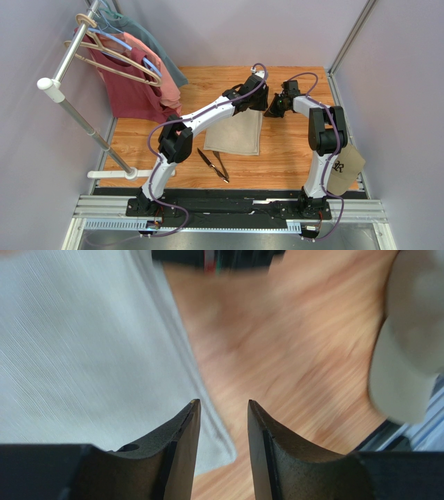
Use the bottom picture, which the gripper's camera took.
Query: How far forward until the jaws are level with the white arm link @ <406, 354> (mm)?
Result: Something like 146 millimeters.
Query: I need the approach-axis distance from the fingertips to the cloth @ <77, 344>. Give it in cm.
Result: About 6.2 centimeters along the axis.
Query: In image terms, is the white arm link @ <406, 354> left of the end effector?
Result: no
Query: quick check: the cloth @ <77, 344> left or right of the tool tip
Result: Left!
